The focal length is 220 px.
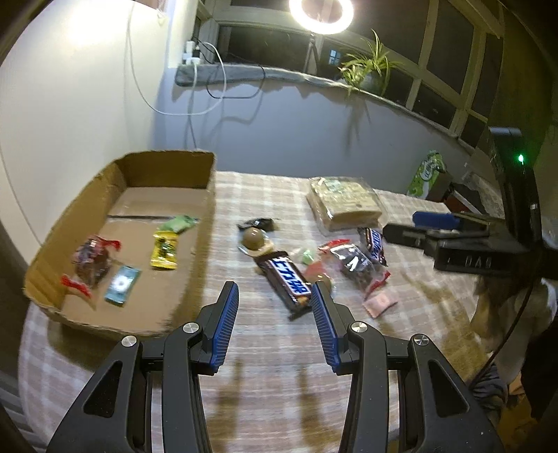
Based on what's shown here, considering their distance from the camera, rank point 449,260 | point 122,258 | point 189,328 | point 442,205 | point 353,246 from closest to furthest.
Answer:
point 189,328
point 449,260
point 122,258
point 353,246
point 442,205

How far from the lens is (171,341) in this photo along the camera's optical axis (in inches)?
2.60

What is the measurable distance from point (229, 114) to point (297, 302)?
0.678m

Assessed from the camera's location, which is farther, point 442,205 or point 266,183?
point 442,205

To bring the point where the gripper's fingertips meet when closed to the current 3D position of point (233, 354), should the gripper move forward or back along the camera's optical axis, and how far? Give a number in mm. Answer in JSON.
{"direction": "forward", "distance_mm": 25}

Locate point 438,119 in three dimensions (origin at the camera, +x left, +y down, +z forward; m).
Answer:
(-1.528, -1.052, 1.368)

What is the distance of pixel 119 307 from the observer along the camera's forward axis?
0.511 feet

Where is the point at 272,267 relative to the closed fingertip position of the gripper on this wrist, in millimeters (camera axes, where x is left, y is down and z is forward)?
(2, 1, 84)

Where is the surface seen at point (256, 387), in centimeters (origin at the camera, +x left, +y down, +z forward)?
(1.4, 12.4, 13.8)

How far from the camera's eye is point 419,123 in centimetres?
70.2

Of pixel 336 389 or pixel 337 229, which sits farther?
pixel 337 229

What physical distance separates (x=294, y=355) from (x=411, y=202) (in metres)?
0.427

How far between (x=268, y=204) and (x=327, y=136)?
567 millimetres

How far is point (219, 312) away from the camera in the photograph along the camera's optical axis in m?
0.090

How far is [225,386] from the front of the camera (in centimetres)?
13.4

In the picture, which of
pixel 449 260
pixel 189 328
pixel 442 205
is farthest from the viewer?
pixel 442 205

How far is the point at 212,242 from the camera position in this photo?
245mm

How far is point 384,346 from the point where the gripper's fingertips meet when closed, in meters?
0.079

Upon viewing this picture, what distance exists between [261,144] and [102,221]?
62.4 cm

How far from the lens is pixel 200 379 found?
133 mm

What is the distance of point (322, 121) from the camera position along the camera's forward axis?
697 mm

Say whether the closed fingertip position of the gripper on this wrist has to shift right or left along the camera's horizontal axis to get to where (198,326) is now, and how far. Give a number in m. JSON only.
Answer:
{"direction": "left", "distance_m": 0.031}

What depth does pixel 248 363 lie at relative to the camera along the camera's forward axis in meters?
0.152

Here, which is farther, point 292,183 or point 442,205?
point 442,205

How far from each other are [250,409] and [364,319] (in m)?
0.143

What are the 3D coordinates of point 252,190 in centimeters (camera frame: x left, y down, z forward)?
(3.6, -6.7, 33.9)

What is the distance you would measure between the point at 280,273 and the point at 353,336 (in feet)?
0.459
